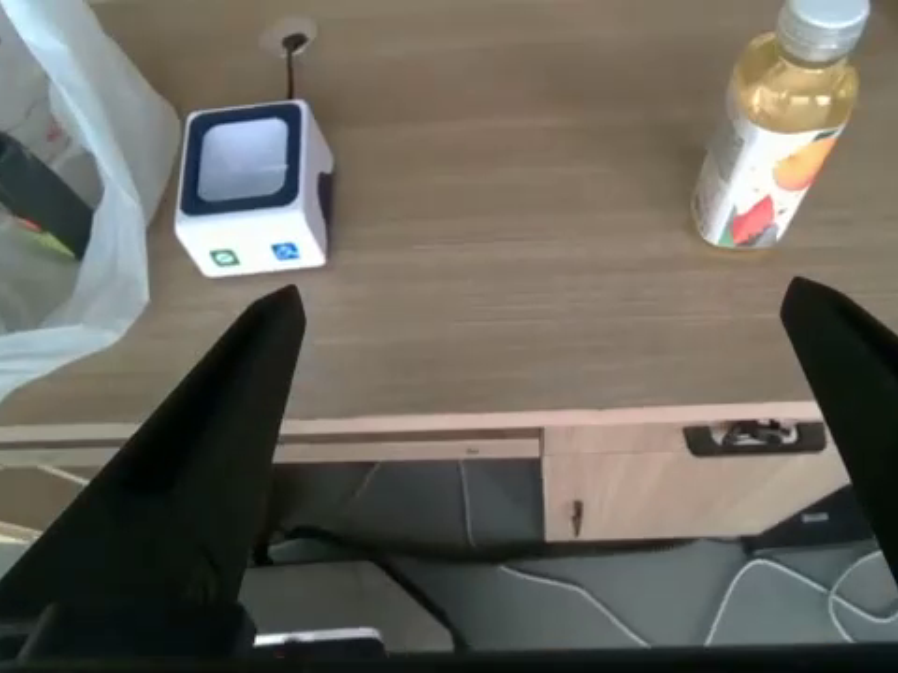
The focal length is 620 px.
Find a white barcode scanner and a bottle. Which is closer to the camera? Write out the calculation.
White barcode scanner: pixel (259, 165), depth ≈ 44.1 cm
Bottle: pixel (796, 83), depth ≈ 31.7 cm
Compare the depths: 31.7 < 44.1
Answer: bottle
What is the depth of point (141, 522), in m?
0.071
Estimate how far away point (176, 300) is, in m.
0.464
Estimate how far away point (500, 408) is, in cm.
40.3
